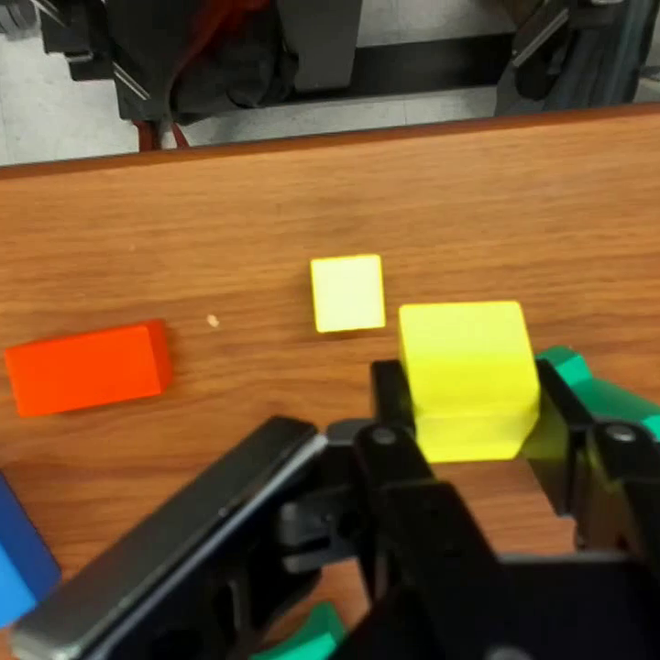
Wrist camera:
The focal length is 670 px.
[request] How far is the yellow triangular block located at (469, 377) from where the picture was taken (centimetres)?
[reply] 15.5 centimeters
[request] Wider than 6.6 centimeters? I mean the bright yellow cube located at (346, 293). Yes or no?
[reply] no
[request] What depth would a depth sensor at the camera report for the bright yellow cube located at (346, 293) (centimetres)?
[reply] 28.3 centimeters
